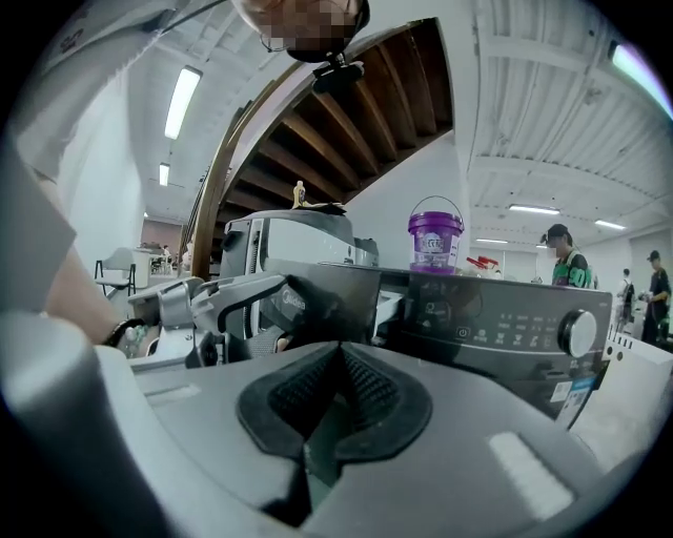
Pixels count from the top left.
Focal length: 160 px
Tell me the distance from the camera to the surface at <285, 243>. Round it. -> About 0.59 m.
Tell me the distance from the camera to the surface at <376, 226>. Round it. -> About 1.71 m.
Tell me the distance from the camera to the surface at <474, 278>. Round it. -> About 0.18 m.
Tell me the distance from the camera to the surface at <351, 355>. Round it. -> About 0.09 m.
Tell me the distance from the camera to the surface at <452, 298>. Round it. -> About 0.19 m.
Tell me the distance from the camera to the surface at <467, 319>. Round it. -> About 0.18 m.
Tell me the distance from the viewpoint to the surface at <437, 174>. Round it. -> About 1.39 m.
